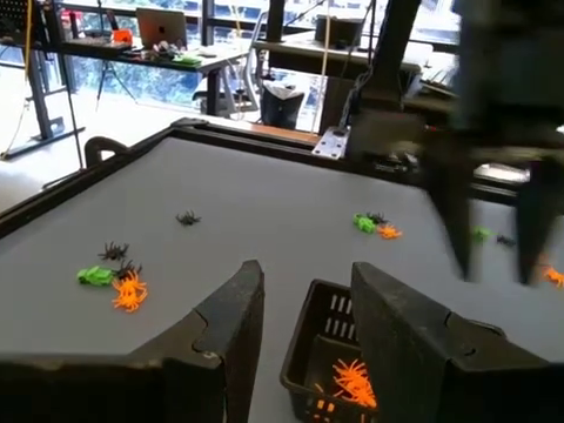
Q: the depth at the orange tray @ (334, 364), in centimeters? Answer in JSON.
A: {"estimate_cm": 32.0}
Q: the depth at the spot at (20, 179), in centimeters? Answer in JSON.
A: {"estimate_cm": 222.1}
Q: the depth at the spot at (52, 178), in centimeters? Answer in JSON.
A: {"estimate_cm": 228.2}
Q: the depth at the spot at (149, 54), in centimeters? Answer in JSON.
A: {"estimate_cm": 202.3}
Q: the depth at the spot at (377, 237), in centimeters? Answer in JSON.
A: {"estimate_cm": 51.2}
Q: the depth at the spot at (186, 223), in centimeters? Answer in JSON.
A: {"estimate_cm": 48.6}
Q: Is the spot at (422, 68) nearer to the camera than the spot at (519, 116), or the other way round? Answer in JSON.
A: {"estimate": "spot at (519, 116)"}
